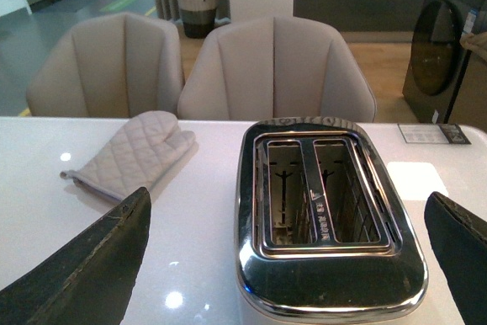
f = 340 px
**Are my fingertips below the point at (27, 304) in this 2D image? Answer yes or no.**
No.

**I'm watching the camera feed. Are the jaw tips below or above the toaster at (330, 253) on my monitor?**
Above.

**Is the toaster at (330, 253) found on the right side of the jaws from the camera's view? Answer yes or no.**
yes

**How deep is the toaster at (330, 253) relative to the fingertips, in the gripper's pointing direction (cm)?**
Approximately 9.8 centimetres.

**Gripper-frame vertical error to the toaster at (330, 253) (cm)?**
Down: 14.3 centimetres.

